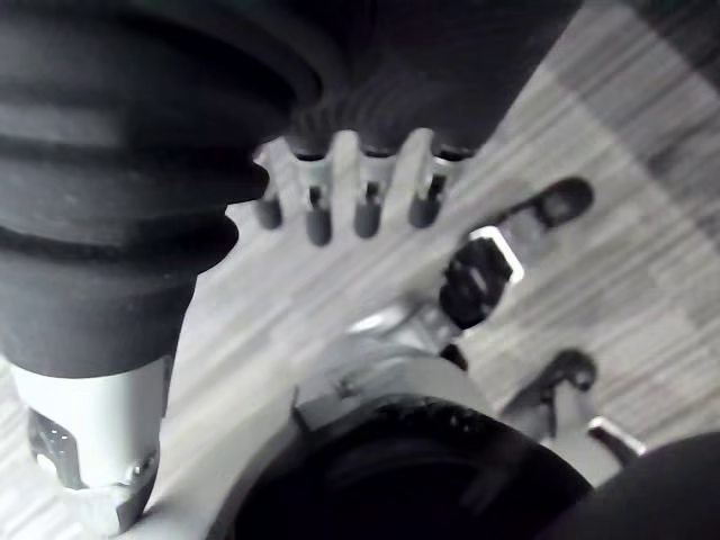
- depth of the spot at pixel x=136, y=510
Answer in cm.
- 16.0cm or so.
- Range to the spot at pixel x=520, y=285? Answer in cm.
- 50.5cm or so.
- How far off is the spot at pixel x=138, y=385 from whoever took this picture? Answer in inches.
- 4.4in.
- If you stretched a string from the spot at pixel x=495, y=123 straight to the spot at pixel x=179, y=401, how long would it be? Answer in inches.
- roughly 27.2in
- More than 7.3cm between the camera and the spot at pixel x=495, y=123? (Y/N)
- Y
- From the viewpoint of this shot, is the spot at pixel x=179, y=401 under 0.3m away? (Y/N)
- N
